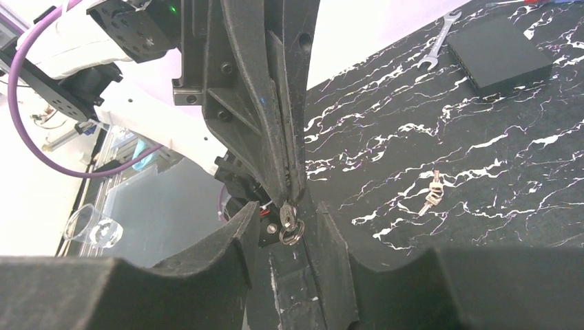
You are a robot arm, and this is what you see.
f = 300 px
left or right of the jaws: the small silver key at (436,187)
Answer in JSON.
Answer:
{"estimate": "right"}
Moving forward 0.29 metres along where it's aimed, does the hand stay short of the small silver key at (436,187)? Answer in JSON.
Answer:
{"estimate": false}
